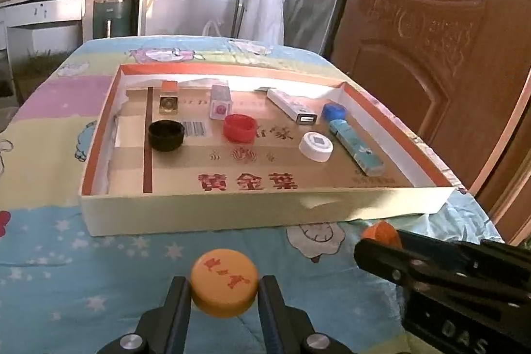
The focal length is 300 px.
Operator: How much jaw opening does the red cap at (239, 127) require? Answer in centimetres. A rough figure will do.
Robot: 3 cm wide.
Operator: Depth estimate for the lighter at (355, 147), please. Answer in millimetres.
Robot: Maybe 268 mm.
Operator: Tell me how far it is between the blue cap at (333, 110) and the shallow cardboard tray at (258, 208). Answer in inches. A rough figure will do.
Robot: Somewhere around 8 in.
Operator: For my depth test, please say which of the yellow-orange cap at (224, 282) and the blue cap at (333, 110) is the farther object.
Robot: Farther: the blue cap
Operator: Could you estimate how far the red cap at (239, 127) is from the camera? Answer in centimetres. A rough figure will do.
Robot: Its depth is about 26 cm.
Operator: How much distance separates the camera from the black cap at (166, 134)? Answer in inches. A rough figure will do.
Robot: The black cap at (166, 134) sits about 9 in away.
